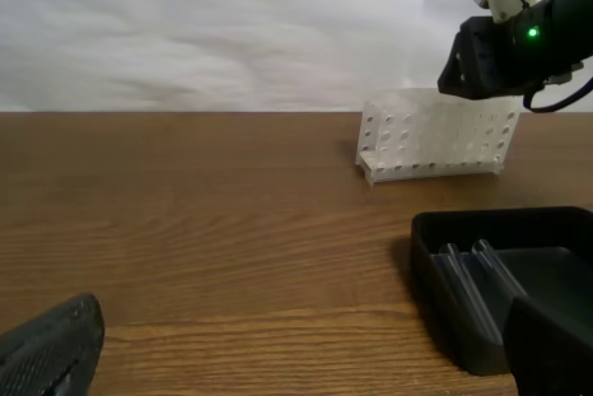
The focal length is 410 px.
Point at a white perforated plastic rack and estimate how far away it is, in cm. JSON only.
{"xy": [434, 134], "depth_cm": 46.9}
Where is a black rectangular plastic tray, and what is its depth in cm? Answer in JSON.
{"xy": [582, 269], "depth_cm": 37.0}
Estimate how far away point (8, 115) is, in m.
0.57
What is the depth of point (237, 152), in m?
0.52
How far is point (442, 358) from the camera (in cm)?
28.7
